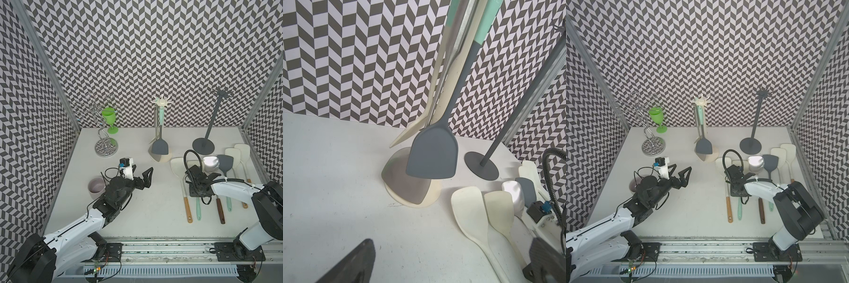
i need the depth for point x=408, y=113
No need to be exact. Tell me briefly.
About 56 cm.

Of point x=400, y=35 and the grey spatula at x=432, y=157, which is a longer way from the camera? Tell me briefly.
Point x=400, y=35 is further away.

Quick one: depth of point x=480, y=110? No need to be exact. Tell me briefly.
It's roughly 66 cm from the lens.

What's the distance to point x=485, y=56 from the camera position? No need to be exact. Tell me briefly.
53 cm from the camera.

